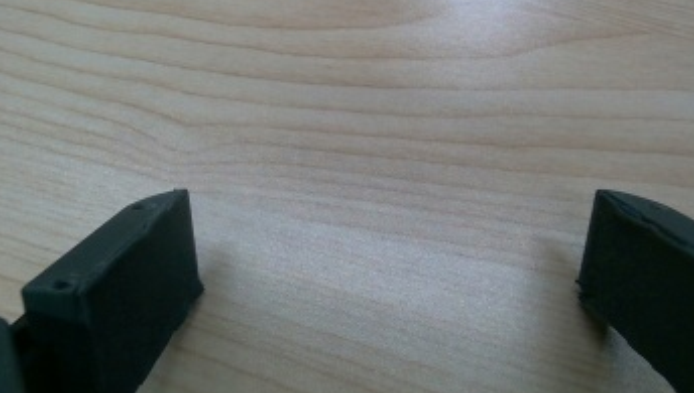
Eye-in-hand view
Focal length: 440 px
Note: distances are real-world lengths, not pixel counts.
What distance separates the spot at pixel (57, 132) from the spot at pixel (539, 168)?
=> 13.0 cm
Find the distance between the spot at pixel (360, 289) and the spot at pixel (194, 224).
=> 4.3 cm
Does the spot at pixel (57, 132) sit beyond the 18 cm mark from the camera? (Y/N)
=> N
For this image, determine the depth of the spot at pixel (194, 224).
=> 10.8 cm
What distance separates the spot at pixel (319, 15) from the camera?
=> 13.8 cm
